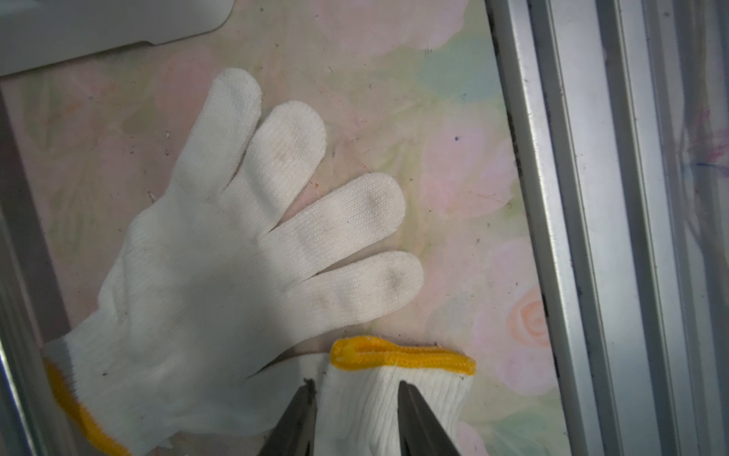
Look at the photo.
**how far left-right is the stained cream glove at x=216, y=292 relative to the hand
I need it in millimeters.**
Left 69 mm

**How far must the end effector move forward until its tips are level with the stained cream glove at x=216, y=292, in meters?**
About 0.040 m

